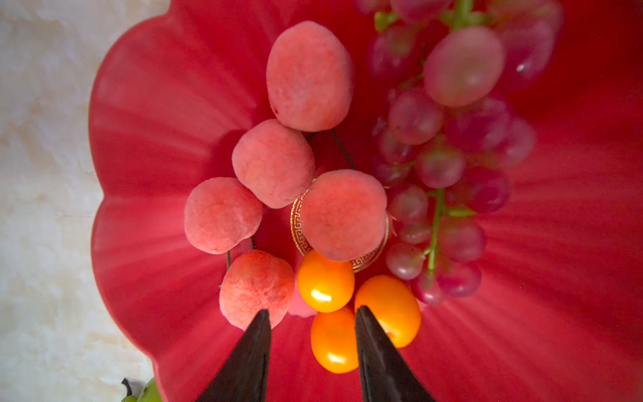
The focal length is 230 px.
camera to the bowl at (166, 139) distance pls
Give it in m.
I'd say 0.120 metres.

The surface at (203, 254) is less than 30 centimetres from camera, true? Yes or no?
Yes

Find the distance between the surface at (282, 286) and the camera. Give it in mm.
It's roughly 123 millimetres from the lens.

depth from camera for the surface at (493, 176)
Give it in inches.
Somewhere near 3.3 inches.

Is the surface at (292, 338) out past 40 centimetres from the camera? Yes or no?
No

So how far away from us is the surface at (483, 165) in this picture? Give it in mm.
It's 83 millimetres away.

